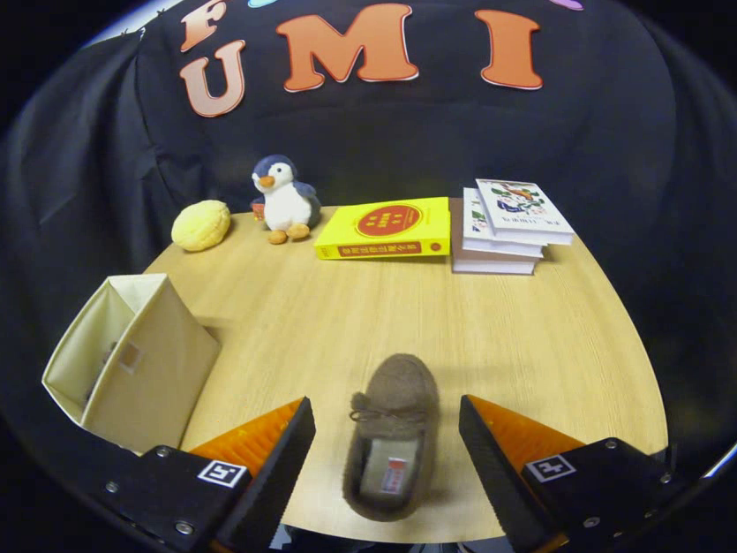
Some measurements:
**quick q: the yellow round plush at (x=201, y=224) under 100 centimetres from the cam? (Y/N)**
Y

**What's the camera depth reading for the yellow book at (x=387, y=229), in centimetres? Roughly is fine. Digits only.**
54

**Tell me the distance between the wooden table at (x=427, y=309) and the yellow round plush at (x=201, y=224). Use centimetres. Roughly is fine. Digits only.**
59

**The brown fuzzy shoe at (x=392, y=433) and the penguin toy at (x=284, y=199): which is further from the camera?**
penguin toy

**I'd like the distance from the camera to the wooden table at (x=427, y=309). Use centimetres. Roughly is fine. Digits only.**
44

